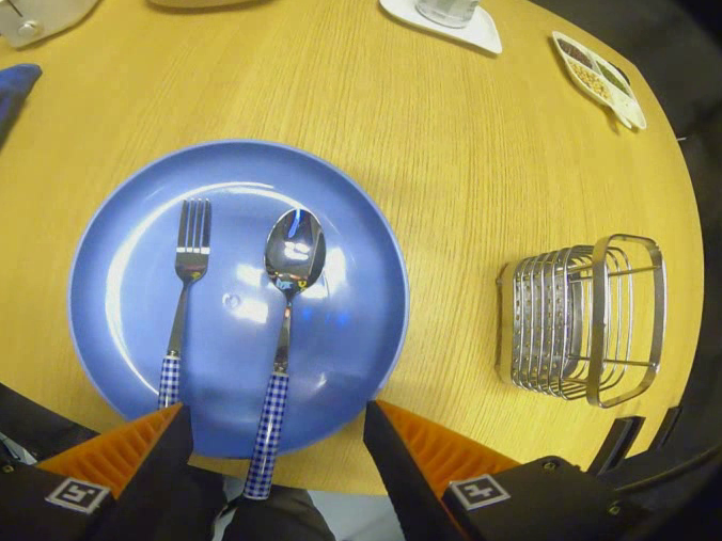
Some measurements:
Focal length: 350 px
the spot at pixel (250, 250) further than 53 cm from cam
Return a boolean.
false

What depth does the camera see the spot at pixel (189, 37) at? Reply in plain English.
Seen from the camera, the spot at pixel (189, 37) lies at a depth of 23.3 cm.

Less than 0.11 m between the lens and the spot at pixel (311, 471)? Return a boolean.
false

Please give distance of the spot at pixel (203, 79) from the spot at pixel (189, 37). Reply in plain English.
Going straight from the spot at pixel (203, 79) to the spot at pixel (189, 37) covers 7.8 cm.

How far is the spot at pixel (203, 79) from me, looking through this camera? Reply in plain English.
In this image, the depth of the spot at pixel (203, 79) is roughly 23.0 cm.

